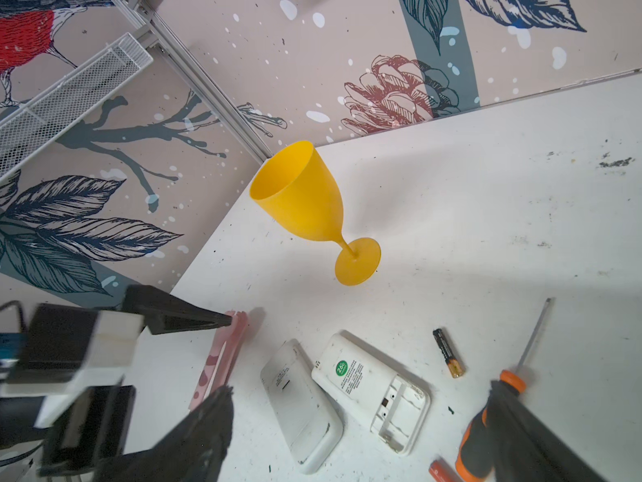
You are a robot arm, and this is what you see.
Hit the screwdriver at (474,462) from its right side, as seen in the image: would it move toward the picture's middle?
Yes.
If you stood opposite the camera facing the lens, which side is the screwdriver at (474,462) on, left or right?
Left.
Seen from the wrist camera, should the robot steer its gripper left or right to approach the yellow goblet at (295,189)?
Left.
